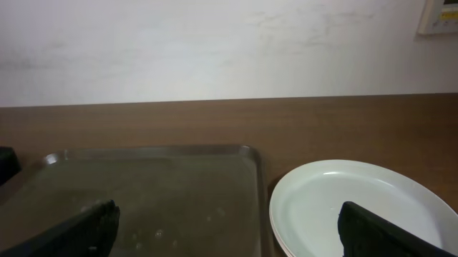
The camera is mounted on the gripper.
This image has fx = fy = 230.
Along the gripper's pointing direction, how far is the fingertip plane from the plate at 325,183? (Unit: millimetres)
That'd be 193mm.
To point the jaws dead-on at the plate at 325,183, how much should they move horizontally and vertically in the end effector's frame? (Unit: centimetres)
Shift 13.7cm to the right and 13.5cm down.
